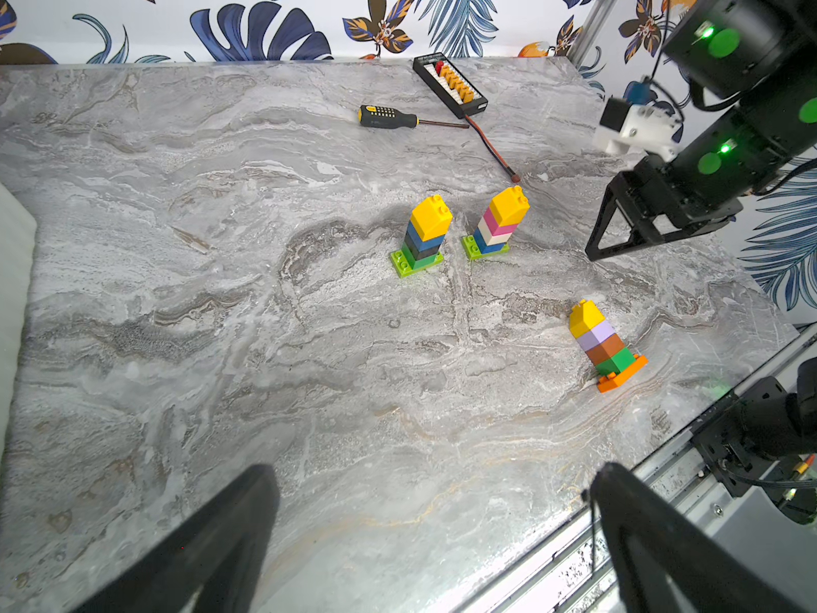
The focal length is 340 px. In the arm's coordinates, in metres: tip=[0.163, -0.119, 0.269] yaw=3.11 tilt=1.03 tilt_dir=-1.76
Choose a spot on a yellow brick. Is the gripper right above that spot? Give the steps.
Yellow brick: at (430, 215)
Going straight down, the gripper lands at: (364, 500)
Gap right in the picture ≈ 0.036 m
Gap up in the picture ≈ 0.247 m
Picture right, in the arm's axes = (cos(yaw), sin(yaw)) = (cos(3.11), sin(3.11)) = (-1.000, 0.032)
Picture up, in the arm's axes = (-sin(yaw), cos(yaw)) = (-0.032, -1.000)
Move = gap right * picture right + gap up * picture up = 0.036 * (-1.000, 0.032) + 0.247 * (-0.032, -1.000) = (-0.044, -0.246) m
Goal = tip + move = (0.163, -0.119) + (-0.044, -0.246) = (0.119, -0.365) m
Length of the move = sqrt((-0.044)^2 + (-0.246)^2) = 0.250 m
Lined up (within 0.02 m)? 0.250 >= 0.02, so no
